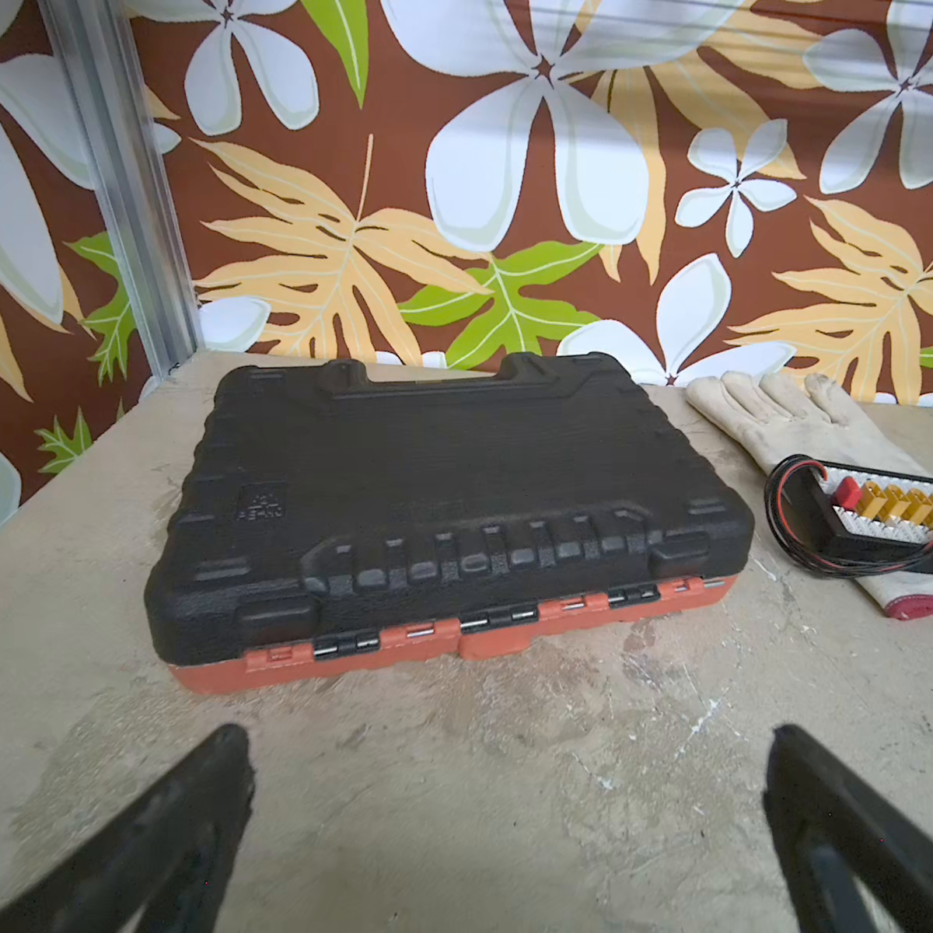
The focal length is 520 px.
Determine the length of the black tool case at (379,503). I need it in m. 0.252m.
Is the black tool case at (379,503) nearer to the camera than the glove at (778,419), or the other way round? The black tool case.
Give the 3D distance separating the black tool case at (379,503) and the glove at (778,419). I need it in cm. 32.4cm.
